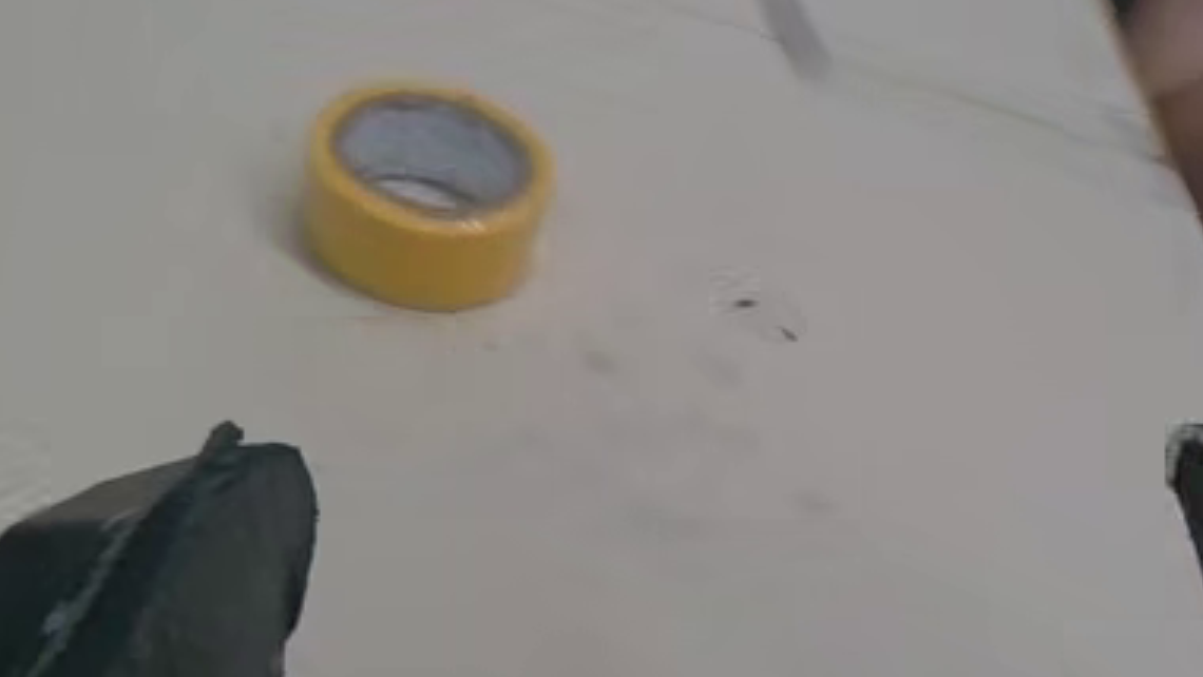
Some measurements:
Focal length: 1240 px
the tape roll @ (428, 181) grip opening (centimeters): 4.4
depth at the tape roll @ (428, 181) (centimeters): 24.3
